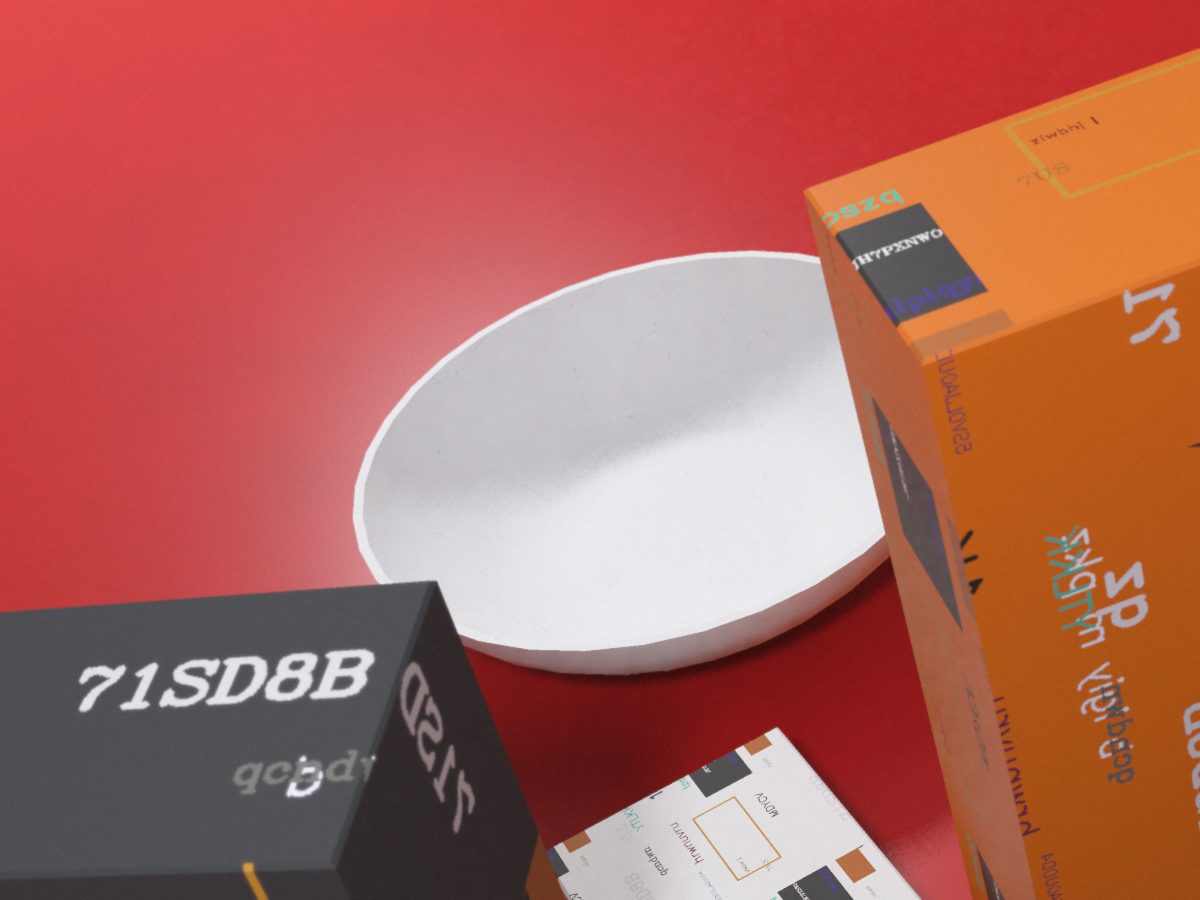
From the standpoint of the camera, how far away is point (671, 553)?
67.3 cm

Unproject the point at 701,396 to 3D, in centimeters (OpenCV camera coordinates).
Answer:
(3.3, -1.7, 72.2)

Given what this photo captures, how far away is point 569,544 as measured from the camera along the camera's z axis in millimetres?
689

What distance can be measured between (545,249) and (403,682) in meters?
0.51

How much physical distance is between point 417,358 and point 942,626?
0.41 m

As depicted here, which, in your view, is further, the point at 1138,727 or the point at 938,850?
the point at 938,850

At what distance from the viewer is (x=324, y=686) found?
1.132 ft

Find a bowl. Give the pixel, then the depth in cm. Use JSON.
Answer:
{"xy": [632, 470], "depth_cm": 71.1}

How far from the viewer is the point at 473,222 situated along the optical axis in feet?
2.86

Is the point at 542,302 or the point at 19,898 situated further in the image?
the point at 542,302

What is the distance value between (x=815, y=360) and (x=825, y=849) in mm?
214

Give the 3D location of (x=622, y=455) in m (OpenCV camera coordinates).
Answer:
(0.007, 0.002, 0.717)

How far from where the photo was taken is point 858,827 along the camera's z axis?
53.7cm

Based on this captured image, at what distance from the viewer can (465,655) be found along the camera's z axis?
0.37 m

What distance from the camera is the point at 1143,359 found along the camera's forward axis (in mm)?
364

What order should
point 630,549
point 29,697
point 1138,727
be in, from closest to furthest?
1. point 29,697
2. point 1138,727
3. point 630,549

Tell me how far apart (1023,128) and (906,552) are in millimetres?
88

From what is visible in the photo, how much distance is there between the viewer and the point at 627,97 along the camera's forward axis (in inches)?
36.22
